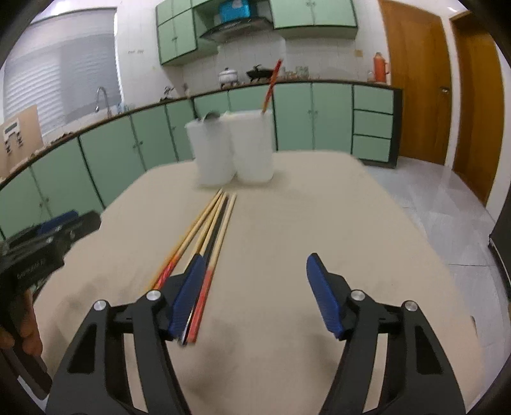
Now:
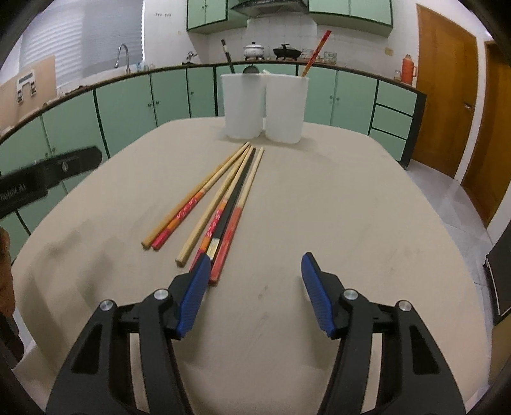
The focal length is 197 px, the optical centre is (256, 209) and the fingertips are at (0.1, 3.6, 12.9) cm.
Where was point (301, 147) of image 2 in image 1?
[275, 184]
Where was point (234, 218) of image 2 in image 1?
[206, 281]
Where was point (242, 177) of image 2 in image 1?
[214, 233]
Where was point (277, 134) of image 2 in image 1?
[249, 176]
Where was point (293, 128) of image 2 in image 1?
[261, 168]
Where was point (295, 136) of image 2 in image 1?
[267, 174]
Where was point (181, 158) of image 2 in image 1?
[160, 216]
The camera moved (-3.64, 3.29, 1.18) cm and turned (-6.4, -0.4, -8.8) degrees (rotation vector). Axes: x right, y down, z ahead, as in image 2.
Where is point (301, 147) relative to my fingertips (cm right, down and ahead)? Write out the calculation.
Same point in image 1: (275, 184)
Lens distortion: too large to triangulate
Depth ≈ 31.8 cm
Right of the camera ≈ 7.8 cm
Down from the camera ≈ -10.5 cm
Offset = (right, down, depth) - fingertips = (7.8, -10.5, 31.8) - (0.1, 3.6, 12.9) = (7.7, -14.1, 18.9) cm
Between the fingers? no
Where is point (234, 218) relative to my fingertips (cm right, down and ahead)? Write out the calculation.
Same point in image 1: (206, 281)
Lens distortion: too large to triangulate
Depth ≈ 17.3 cm
Right of the camera = (x - centre x) · depth / focal length = (234 - 256) · 17.3 / 197 = -1.9 cm
Down from the camera = (y - centre y) · depth / focal length = (218 - 209) · 17.3 / 197 = 0.8 cm
Offset = (right, down, depth) - fingertips = (-1.9, 0.8, 17.3) - (0.1, 3.6, 12.9) = (-2.0, -2.8, 4.4) cm
Between the fingers? no
